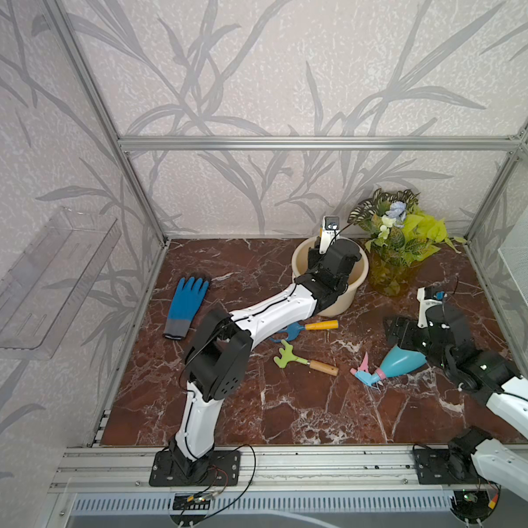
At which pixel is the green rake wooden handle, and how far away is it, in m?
(287, 355), 0.929 m
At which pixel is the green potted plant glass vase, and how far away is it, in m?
(401, 236), 0.938 m
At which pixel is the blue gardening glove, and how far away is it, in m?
(187, 298), 1.045 m
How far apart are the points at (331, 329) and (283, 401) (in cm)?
25.1
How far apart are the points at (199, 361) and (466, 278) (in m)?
0.951
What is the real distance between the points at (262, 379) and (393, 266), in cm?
52.8
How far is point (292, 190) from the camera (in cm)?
112.3
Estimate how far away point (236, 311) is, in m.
0.549
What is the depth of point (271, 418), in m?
0.826
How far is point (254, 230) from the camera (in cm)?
125.7
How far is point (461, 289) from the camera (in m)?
1.082
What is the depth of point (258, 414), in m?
0.832
